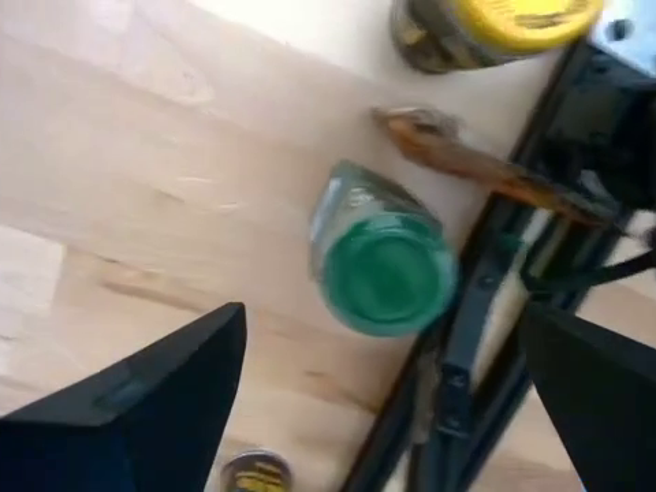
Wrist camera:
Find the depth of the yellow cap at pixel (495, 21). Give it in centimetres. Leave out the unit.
12.3

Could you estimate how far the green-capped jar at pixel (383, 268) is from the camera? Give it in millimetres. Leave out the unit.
142

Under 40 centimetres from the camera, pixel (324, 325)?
yes

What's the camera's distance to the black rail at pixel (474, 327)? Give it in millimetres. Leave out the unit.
234

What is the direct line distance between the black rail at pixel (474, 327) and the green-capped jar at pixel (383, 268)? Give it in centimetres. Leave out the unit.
11.6

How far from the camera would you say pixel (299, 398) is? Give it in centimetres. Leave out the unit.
28.8

